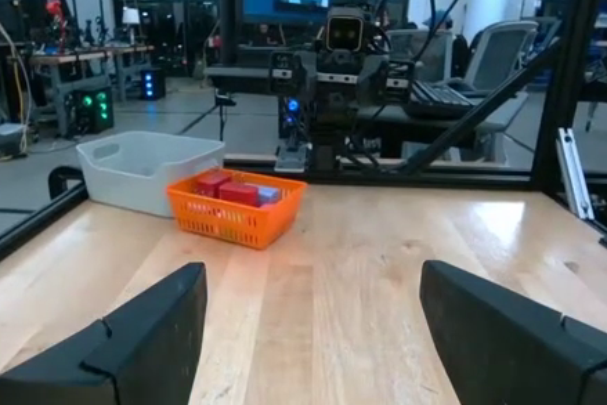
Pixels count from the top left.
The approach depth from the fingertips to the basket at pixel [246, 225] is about 15.0 in.
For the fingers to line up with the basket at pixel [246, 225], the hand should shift 1.5 in left.
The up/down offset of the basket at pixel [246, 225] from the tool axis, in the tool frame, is 6.0 in down.
